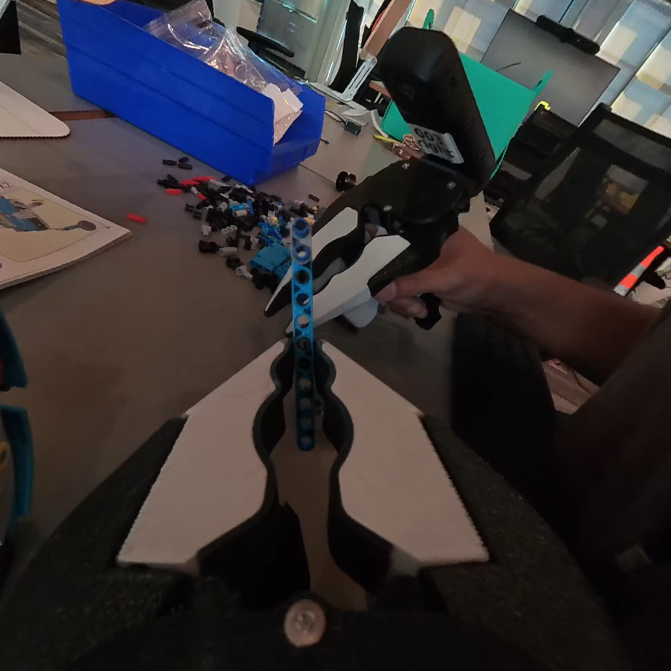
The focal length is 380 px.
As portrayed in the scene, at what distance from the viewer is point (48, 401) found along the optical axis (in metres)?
0.18

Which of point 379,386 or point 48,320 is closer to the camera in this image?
point 379,386

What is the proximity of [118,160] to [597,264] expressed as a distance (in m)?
1.31

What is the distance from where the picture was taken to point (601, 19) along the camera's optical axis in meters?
5.48

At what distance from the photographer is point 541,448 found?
0.29 meters

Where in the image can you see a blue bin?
[172,89]

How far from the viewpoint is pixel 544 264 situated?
1.31m

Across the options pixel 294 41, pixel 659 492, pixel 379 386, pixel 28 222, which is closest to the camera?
pixel 379 386

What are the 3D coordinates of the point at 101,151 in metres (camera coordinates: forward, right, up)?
(0.418, -0.254, 0.194)

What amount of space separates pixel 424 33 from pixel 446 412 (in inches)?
9.57

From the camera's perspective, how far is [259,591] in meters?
0.15

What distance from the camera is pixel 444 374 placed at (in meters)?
0.36

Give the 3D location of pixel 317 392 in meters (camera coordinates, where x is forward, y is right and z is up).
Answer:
(0.139, -0.007, -0.023)

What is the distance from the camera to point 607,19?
5.47 metres

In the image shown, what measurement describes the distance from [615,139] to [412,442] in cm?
156.7

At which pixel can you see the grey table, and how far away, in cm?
(152, 342), 24.0 cm

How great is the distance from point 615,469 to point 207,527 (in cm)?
27.2

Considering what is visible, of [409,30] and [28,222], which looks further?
[28,222]

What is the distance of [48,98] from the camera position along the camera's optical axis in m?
0.47
